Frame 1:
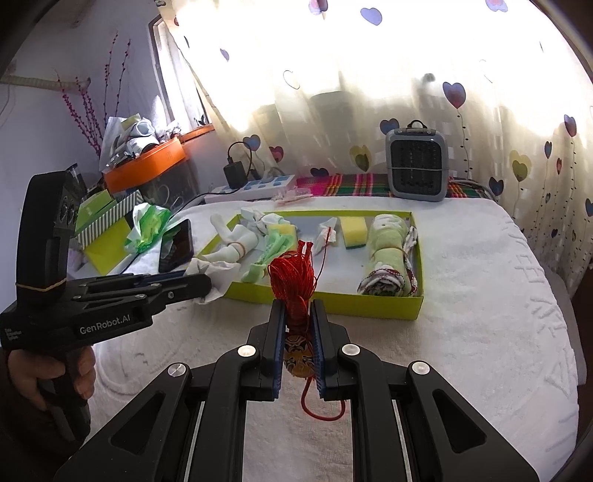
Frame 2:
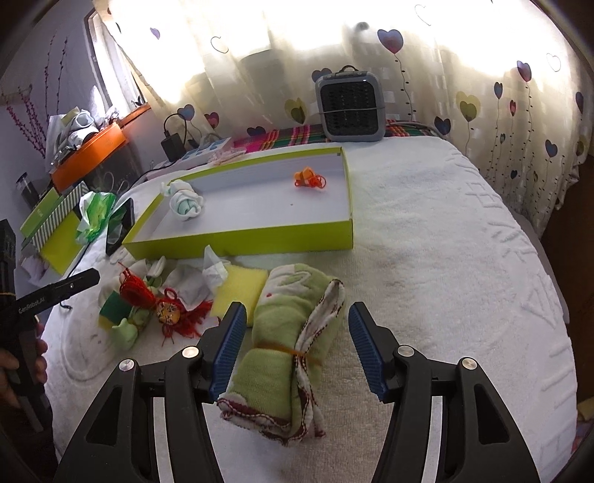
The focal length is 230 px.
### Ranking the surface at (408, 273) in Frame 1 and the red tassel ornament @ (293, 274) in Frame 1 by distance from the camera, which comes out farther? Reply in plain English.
The surface at (408, 273) in Frame 1.

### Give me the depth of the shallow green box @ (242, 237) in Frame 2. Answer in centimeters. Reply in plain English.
It's roughly 19.6 centimeters from the lens.

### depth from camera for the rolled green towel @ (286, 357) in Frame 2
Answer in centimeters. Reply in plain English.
10.7 centimeters, roughly.

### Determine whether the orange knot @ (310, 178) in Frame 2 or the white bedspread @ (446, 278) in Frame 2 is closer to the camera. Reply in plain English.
The closer one is the white bedspread.

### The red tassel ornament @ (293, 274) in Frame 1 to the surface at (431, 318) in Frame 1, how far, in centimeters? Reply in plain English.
It comes to 15.8 centimeters.

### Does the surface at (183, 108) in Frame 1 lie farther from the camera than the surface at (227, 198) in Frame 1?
yes

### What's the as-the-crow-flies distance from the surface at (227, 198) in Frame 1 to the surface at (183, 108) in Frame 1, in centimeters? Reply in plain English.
It comes to 45.7 centimeters.

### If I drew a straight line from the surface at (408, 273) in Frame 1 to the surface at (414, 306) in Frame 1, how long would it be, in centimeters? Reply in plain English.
I'd say 3.3 centimeters.

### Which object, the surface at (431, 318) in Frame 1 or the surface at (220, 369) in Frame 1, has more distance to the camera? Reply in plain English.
That's the surface at (431, 318) in Frame 1.

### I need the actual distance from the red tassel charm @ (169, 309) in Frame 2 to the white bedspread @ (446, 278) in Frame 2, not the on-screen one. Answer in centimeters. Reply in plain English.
Roughly 23.6 centimeters.

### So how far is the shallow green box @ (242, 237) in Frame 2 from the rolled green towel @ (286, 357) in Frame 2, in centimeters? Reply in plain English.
About 11.8 centimeters, straight-line.

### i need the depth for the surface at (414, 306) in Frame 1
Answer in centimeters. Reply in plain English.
Depth: 17.6 centimeters.

